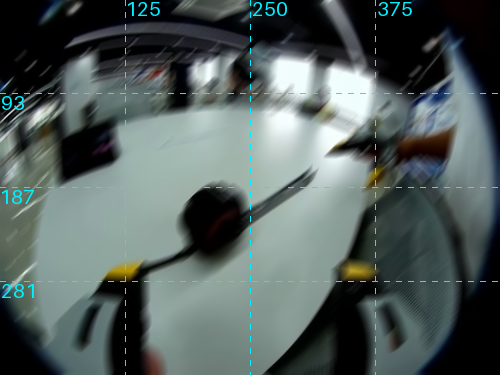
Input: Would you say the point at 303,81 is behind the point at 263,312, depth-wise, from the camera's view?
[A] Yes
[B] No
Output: A
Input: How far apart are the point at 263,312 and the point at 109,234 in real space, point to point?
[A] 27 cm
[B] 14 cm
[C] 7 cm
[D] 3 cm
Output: A
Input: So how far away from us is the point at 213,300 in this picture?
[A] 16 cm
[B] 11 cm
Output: A
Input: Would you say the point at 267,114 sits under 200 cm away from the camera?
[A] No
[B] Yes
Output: B
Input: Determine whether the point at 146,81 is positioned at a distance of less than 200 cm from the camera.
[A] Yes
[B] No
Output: A
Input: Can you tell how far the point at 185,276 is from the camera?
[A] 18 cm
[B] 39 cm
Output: A
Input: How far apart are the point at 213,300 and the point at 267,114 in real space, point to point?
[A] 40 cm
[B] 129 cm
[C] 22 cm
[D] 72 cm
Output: B
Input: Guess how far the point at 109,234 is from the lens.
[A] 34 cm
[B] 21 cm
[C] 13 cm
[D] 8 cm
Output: B
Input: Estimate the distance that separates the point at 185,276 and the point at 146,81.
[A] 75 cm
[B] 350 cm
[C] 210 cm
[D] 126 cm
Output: D
